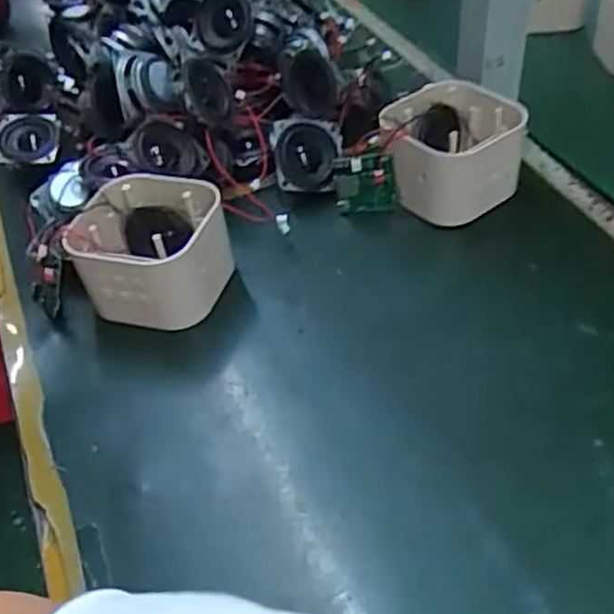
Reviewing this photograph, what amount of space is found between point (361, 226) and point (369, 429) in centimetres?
19.3

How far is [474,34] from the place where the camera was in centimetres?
56.3

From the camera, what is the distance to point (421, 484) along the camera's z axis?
0.37 meters

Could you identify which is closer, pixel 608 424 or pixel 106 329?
pixel 608 424

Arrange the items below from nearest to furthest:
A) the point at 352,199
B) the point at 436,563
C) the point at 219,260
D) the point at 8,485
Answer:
the point at 436,563
the point at 219,260
the point at 352,199
the point at 8,485

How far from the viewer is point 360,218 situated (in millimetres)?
548

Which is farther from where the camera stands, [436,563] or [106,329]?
[106,329]

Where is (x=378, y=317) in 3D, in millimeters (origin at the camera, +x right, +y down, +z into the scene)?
(48, 7, 470)

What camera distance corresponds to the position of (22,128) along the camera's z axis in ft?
2.05

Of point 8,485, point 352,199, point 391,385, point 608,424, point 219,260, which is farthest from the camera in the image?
point 8,485

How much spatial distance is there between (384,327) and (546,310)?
0.342ft

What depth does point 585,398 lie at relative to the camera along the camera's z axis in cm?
39.6

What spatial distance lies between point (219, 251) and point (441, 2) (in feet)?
2.02

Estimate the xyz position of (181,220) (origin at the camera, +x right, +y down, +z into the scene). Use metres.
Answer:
(-0.084, -0.057, 0.494)

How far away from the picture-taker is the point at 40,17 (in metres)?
0.91

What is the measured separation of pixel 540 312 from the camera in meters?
0.45

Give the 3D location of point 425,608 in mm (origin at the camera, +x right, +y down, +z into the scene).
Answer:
(57, 144, 324)

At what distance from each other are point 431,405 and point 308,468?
81 millimetres

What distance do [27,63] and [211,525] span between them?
45.5 centimetres

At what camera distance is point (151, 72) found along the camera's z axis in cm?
53.8

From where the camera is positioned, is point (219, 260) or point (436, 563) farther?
point (219, 260)

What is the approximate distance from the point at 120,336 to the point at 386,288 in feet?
0.60

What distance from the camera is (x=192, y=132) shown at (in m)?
0.56
